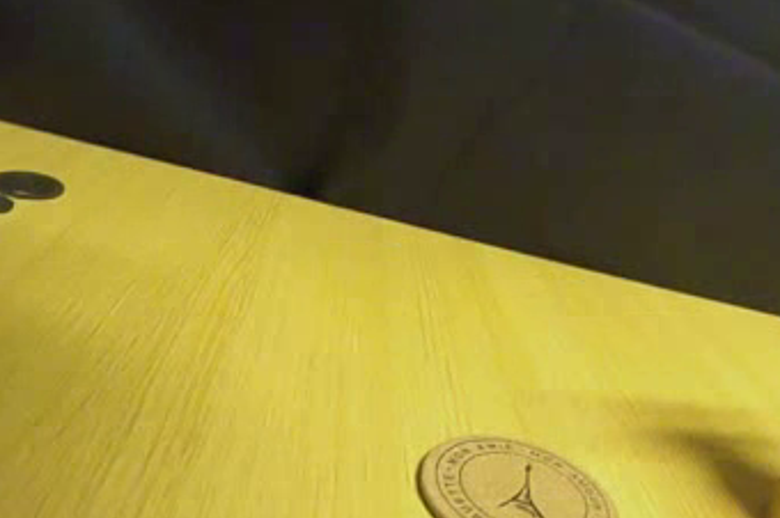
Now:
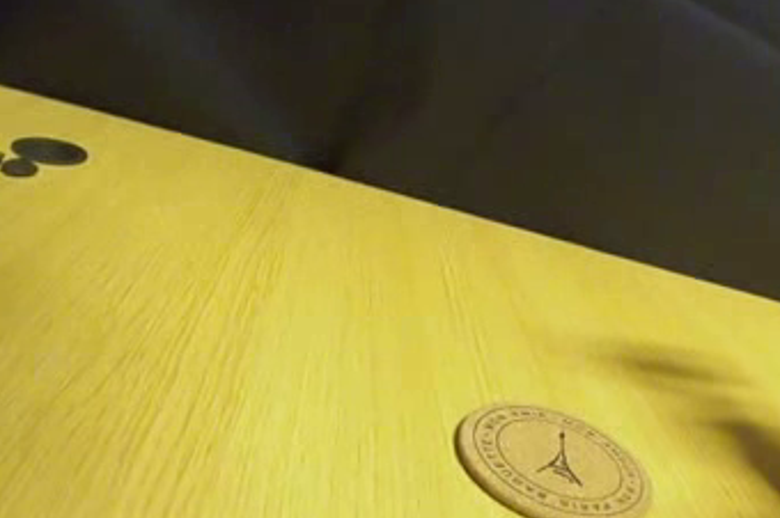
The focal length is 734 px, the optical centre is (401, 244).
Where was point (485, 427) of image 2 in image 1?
[448, 461]
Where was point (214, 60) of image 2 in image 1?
[189, 88]
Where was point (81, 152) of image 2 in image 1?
[57, 185]
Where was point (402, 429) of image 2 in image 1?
[364, 465]
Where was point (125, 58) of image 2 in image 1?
[101, 87]
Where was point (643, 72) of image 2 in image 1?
[620, 88]
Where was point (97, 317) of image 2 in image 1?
[65, 355]
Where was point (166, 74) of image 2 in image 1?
[143, 102]
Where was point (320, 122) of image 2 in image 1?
[297, 147]
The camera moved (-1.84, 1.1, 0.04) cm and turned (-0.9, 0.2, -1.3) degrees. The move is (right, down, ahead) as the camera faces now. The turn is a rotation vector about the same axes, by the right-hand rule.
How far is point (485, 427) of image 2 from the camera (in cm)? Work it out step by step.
Match in image 1: (448, 461)
Lens distortion: too large to triangulate
Depth: about 29.4 cm
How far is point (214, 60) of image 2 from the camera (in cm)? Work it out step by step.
Match in image 1: (189, 88)
Lens distortion: too large to triangulate
Depth: about 53.8 cm
